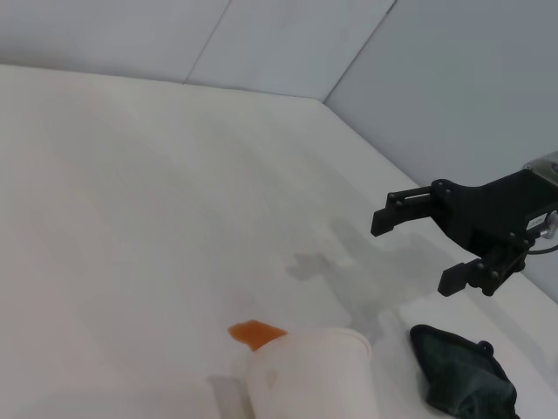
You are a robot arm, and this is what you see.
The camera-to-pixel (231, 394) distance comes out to 11.9 inches.
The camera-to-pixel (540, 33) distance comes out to 28.8 inches.
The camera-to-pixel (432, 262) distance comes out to 25.5 inches.
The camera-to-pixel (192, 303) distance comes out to 13.4 inches.
